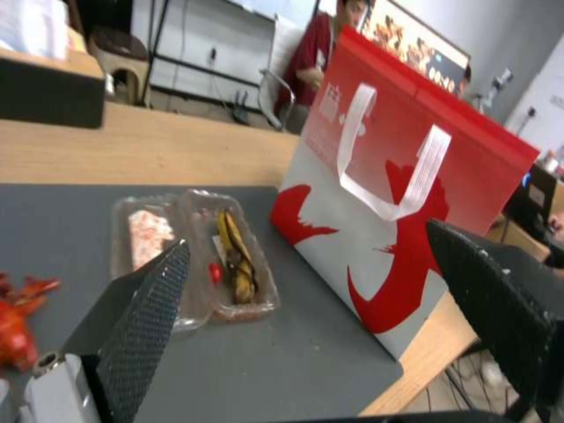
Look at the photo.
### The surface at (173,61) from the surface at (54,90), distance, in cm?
about 232.0 cm

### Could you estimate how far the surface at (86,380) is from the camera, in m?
about 0.065 m

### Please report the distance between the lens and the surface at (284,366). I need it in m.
about 0.351 m

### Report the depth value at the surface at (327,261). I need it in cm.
about 47.6 cm

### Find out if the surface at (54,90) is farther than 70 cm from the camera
no

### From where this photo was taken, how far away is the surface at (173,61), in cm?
about 254.3 cm

